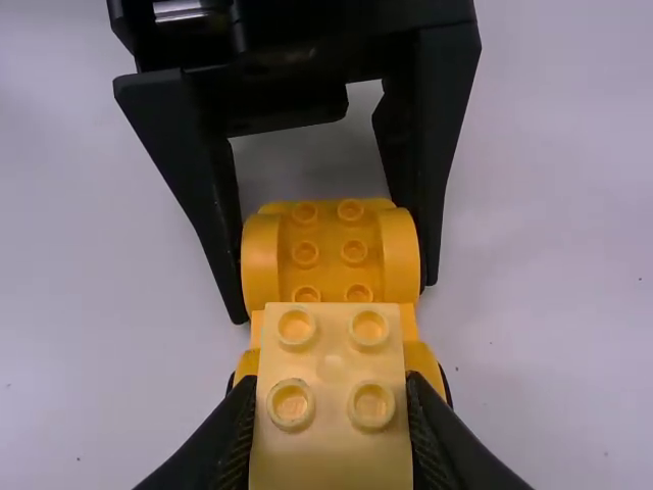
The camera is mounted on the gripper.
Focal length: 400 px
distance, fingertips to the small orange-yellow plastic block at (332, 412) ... 13 millimeters
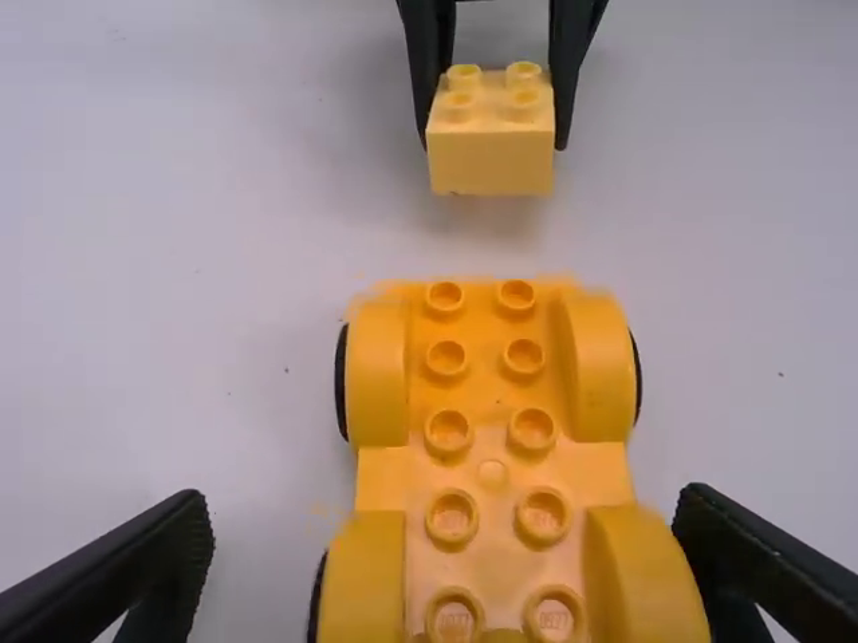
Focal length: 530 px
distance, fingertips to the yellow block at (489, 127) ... 92 millimeters
